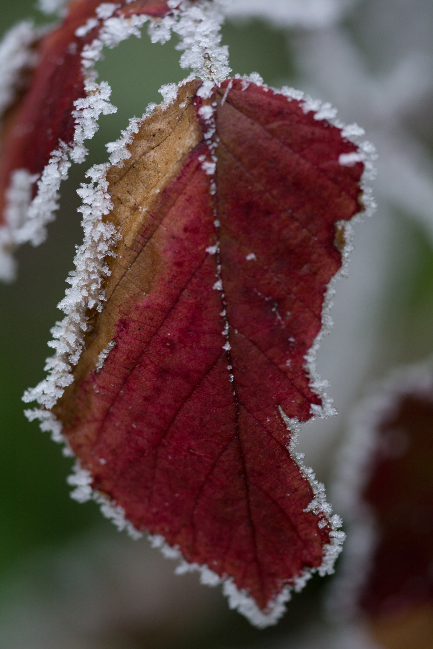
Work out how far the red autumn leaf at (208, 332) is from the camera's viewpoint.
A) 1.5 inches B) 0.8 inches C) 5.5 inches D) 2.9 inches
D)
